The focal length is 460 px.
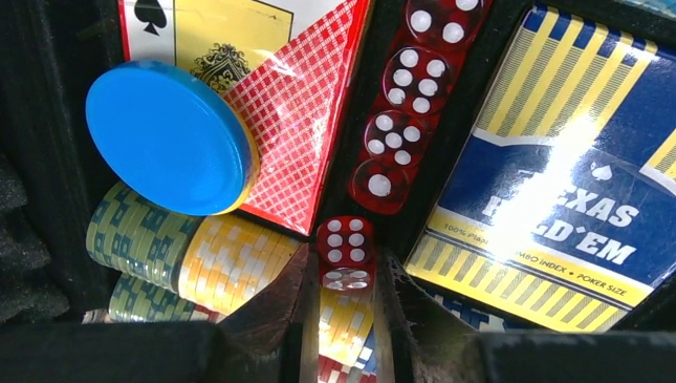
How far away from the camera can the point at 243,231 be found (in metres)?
0.16

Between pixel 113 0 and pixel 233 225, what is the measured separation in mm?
77

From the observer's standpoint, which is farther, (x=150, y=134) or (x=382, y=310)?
(x=150, y=134)

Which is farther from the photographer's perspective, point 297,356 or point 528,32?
point 528,32

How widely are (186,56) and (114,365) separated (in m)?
0.10

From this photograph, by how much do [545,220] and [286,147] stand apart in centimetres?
7.4

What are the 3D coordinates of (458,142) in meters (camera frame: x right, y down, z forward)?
(0.032, -0.013, 0.120)

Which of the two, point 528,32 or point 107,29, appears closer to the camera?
point 528,32

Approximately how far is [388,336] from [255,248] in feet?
0.28

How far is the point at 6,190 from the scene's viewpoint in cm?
15.2

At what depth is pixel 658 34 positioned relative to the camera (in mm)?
86

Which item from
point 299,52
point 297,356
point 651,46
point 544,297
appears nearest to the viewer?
point 297,356

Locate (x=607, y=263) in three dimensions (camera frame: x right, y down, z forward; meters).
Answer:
(0.074, 0.020, 0.122)

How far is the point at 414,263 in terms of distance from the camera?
14.6 centimetres

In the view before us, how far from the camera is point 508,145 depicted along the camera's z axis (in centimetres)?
10.9

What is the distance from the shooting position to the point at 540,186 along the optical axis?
11.3 cm

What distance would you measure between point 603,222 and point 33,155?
16.9cm

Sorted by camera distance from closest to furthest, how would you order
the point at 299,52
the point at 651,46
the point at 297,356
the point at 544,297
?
the point at 297,356 → the point at 651,46 → the point at 299,52 → the point at 544,297

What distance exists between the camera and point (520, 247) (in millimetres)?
127

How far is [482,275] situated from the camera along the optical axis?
140 millimetres

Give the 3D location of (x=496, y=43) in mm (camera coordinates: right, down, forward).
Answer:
(36, -33, 100)

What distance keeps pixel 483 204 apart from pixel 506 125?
25 millimetres

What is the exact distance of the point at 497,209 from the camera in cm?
12.2
